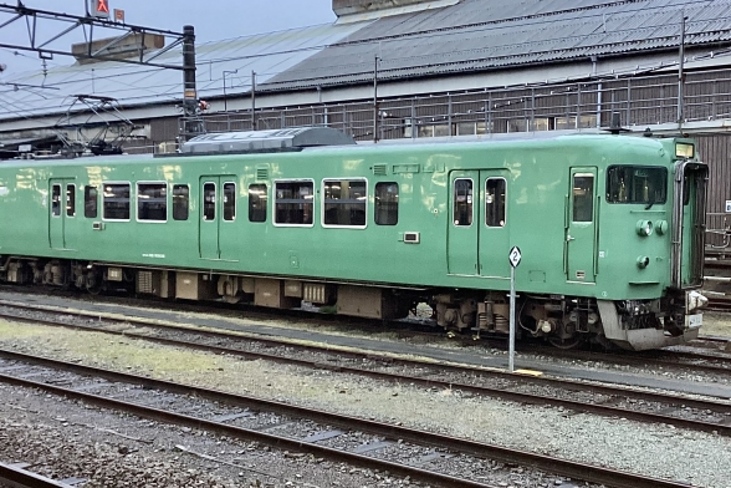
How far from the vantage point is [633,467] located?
7.47 metres

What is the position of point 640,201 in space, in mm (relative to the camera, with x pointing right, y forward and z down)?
(3965, 12580, -619)

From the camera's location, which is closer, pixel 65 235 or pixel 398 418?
pixel 398 418

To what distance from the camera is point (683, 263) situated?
13.0m

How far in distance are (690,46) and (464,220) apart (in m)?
12.7

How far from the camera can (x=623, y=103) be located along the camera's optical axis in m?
23.4

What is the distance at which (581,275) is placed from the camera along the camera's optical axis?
41.1 feet

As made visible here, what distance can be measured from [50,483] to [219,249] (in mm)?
10987

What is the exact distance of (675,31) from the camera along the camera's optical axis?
82.6 ft

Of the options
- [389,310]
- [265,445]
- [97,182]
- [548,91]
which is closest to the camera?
[265,445]

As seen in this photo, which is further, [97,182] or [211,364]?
[97,182]

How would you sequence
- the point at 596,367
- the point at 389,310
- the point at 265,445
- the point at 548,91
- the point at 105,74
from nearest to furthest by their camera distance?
the point at 265,445
the point at 596,367
the point at 389,310
the point at 548,91
the point at 105,74

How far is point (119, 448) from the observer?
7949mm

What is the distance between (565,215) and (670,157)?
1874 millimetres

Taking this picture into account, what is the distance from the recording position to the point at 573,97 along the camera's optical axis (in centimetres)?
2413

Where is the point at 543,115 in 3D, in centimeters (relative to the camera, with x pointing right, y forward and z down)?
(493, 2403, -356)

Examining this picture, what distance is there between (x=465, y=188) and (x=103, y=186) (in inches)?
377

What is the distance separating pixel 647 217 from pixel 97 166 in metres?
12.5

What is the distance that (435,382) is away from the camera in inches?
419

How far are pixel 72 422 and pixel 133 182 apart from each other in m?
10.7

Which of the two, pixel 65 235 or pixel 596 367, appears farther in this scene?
pixel 65 235

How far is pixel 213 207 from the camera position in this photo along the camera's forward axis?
17520 mm

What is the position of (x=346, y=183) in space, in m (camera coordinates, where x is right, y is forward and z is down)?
(-0.34, 15.27, -1.06)
